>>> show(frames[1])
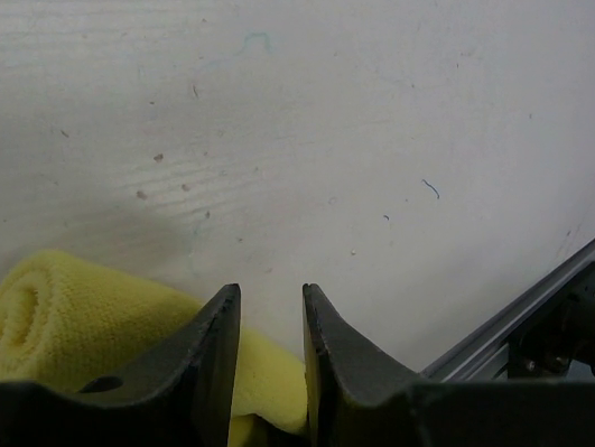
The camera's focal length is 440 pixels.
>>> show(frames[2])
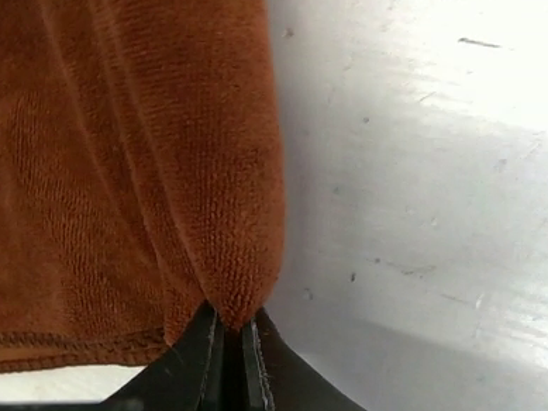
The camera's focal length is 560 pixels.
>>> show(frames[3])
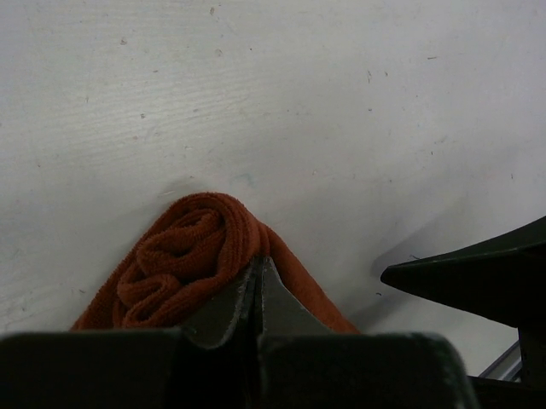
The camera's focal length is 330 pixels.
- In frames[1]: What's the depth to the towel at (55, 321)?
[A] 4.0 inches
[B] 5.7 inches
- [A] 4.0 inches
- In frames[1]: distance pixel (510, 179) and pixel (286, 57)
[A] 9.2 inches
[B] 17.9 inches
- [A] 9.2 inches
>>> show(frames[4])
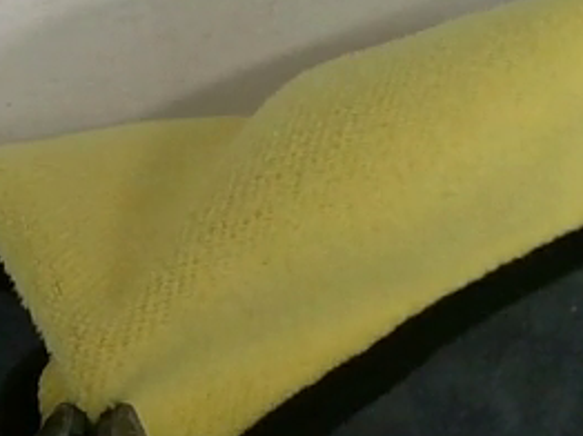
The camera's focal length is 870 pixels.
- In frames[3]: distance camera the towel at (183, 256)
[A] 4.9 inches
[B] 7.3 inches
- [A] 4.9 inches
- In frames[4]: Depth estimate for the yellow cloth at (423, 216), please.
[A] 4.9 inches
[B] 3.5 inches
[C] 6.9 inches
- [C] 6.9 inches
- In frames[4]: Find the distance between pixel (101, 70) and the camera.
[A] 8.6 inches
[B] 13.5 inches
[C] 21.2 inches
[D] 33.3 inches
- [A] 8.6 inches
